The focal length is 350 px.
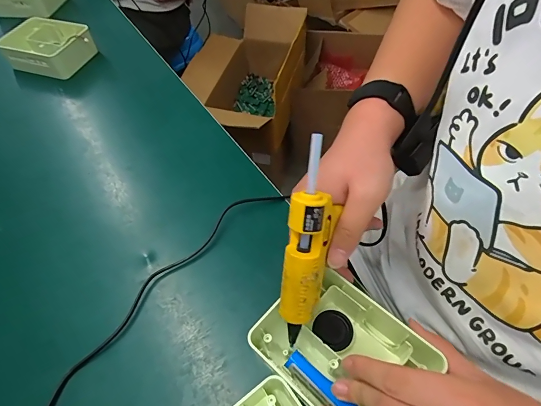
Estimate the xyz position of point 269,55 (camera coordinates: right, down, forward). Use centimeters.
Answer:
(-0.5, -53.7, 127.2)

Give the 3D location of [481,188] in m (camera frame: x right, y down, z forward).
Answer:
(0.159, -0.011, 0.266)

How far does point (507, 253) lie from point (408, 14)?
0.911ft

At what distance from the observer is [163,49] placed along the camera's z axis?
3.762 ft

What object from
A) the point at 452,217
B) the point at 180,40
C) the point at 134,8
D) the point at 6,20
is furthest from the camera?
the point at 180,40

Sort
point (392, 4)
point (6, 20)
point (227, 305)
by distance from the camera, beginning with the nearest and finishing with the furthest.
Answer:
point (227, 305), point (6, 20), point (392, 4)

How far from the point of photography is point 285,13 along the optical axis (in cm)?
120.9

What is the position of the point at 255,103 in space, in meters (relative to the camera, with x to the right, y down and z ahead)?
(-0.054, -0.354, 1.235)

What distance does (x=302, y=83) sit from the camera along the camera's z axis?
1.207 m

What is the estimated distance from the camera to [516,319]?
0.282m

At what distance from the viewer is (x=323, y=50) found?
4.118ft

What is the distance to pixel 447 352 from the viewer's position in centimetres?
29.4

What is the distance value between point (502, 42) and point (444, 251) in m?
0.172

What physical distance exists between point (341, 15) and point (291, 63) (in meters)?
0.627

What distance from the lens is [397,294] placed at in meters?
0.402

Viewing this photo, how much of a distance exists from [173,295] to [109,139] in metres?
0.287

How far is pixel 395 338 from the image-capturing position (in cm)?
33.1

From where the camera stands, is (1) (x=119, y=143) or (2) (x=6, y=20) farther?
(2) (x=6, y=20)

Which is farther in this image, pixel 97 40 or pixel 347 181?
pixel 97 40

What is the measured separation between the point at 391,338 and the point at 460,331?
0.204ft

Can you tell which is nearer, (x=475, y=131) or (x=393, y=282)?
(x=475, y=131)

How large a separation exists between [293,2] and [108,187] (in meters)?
1.451

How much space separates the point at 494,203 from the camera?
263 mm
